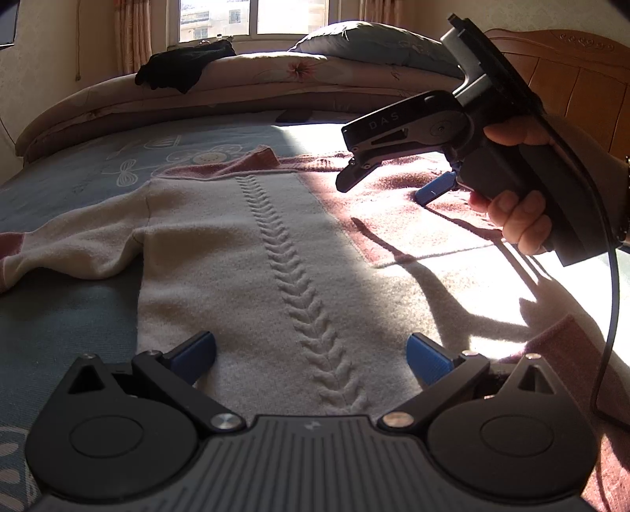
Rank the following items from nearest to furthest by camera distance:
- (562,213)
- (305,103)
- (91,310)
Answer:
(562,213), (91,310), (305,103)

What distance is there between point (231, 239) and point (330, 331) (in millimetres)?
106

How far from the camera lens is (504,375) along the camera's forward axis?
0.079m

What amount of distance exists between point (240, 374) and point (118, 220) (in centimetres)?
20.9

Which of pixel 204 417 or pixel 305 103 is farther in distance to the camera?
pixel 305 103

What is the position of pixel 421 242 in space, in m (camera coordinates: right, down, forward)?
(0.088, -0.019, 0.225)

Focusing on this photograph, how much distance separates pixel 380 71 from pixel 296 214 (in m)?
0.836

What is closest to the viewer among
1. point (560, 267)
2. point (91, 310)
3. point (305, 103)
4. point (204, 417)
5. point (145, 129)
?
point (204, 417)

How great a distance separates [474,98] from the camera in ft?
0.468

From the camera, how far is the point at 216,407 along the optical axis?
67 mm

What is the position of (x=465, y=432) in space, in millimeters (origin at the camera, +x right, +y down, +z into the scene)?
(35, 37, 52)

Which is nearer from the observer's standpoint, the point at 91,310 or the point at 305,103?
the point at 91,310

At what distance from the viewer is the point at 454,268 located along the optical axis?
0.201 meters

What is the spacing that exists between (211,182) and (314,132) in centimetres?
31.6

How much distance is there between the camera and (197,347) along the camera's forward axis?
0.118m

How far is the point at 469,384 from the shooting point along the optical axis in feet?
0.246

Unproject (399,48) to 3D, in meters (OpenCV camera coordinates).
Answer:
(0.289, -0.712, 0.738)

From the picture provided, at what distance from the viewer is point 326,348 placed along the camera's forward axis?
0.144 m

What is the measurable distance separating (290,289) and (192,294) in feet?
0.200

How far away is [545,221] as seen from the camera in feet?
0.459

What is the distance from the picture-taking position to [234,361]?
0.443 feet

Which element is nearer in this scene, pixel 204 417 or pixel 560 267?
pixel 204 417

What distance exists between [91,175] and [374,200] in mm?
453
